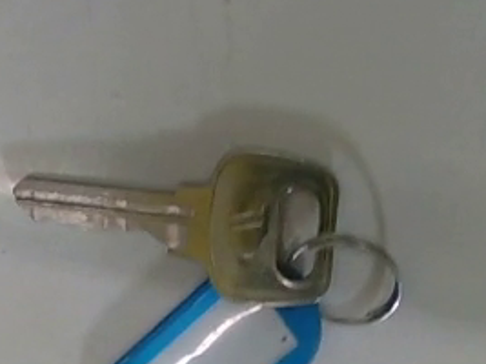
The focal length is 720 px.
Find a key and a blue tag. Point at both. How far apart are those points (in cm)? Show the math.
Key: at (226, 222), depth ~ 11.0 cm
Blue tag: at (219, 355), depth ~ 12.4 cm
Offset in the image plane ~ 2.4 cm
Depth offset = 12.4 - 11.0 = 1.4 cm
Distance = sqrt(offset in the image plane**2 + depth offset**2) = sqrt(2.4**2 + 1.4**2) = 2.8 cm
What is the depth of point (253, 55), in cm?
10.5
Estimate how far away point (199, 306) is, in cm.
12.0
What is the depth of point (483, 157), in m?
0.103
